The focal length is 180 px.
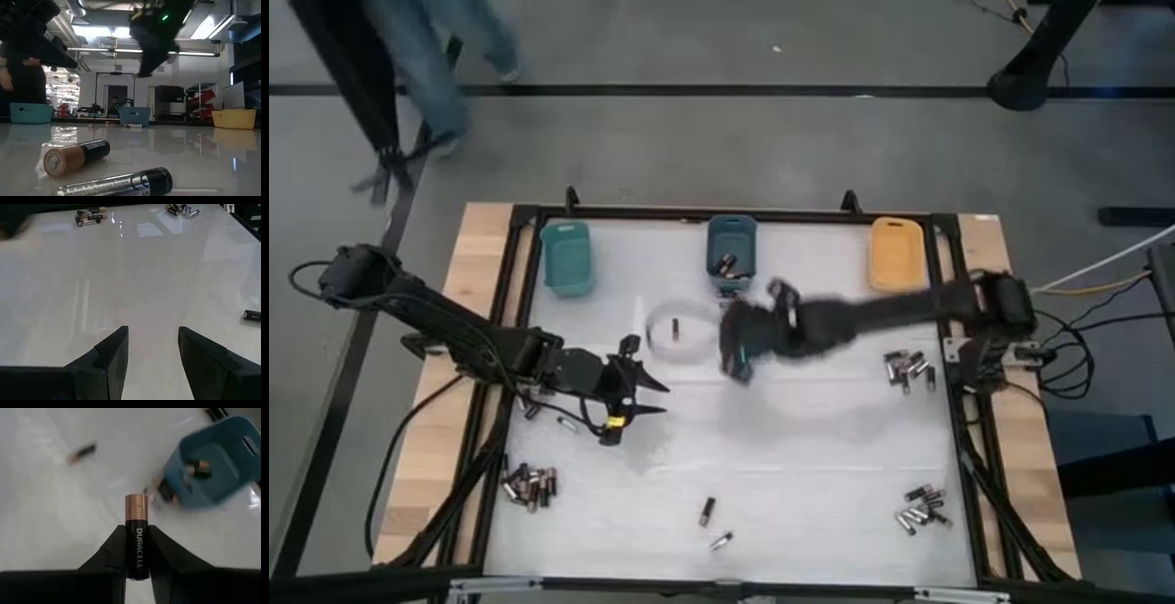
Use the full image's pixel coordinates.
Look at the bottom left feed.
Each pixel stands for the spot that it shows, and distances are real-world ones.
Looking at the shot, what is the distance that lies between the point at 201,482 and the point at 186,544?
0.103m

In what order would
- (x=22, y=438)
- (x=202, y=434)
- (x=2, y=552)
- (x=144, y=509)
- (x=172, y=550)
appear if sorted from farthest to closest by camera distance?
(x=202, y=434)
(x=22, y=438)
(x=2, y=552)
(x=144, y=509)
(x=172, y=550)

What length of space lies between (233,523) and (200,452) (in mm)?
131

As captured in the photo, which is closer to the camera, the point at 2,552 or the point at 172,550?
the point at 172,550

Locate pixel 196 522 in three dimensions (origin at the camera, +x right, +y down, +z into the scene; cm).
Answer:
(10.1, 2.6, 27.7)

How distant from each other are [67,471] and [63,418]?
86mm

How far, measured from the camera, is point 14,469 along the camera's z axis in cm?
21.7

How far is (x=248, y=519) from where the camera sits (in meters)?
0.310

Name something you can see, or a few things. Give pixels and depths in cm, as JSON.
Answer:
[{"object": "blue bin", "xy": [218, 462], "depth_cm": 31.3}]

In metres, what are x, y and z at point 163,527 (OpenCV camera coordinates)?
(0.048, 0.031, 0.259)

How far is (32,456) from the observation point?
0.227 metres

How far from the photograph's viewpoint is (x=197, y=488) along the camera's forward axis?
224mm

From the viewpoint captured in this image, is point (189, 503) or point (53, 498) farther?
point (189, 503)

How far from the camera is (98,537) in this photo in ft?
0.748

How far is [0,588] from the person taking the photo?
1.26 inches

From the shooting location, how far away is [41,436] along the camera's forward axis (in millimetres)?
238

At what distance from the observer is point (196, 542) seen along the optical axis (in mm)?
270

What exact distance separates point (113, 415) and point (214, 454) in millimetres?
184
